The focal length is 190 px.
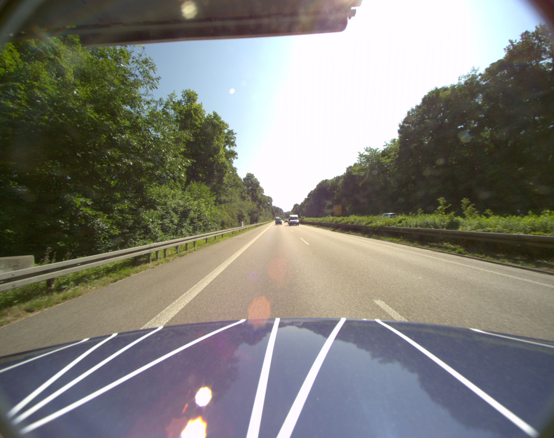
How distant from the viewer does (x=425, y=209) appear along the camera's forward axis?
31642 millimetres

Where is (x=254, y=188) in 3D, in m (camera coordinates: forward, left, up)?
(75.80, 9.27, 12.51)

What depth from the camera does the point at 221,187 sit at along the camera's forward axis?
26.9 metres

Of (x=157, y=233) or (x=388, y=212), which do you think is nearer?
(x=157, y=233)

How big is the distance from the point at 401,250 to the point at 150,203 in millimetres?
13660

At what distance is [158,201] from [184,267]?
216 inches

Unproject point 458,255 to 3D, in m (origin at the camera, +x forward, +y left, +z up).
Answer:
(7.03, -6.52, -1.25)

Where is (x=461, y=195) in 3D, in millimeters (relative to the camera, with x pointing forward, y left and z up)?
(25661, -24157, 3436)

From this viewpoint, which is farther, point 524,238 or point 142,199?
point 142,199

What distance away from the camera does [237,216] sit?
3119cm

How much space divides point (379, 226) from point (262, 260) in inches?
355

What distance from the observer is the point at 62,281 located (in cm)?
431

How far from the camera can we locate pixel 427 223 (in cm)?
983

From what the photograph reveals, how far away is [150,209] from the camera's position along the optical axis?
11169 millimetres

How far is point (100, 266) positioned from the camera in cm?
527

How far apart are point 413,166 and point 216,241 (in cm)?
3428

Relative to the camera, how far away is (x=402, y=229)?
37.8 ft

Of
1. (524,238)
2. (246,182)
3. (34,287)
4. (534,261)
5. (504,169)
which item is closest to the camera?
(34,287)

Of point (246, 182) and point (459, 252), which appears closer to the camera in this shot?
point (459, 252)

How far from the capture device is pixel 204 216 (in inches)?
671

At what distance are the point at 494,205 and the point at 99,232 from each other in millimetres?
33201

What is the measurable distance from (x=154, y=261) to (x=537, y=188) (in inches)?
1204

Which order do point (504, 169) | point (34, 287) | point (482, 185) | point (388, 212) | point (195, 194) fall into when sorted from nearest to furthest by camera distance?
point (34, 287) < point (195, 194) < point (504, 169) < point (482, 185) < point (388, 212)
